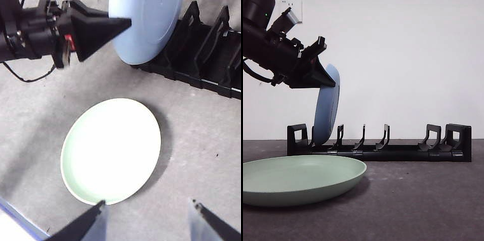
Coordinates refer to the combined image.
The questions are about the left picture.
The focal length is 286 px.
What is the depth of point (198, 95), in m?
0.50
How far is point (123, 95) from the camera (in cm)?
56.7
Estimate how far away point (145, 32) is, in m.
0.41
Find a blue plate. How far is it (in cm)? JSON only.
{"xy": [147, 26], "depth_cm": 40.7}
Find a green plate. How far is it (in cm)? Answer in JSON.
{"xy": [112, 149], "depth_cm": 53.2}
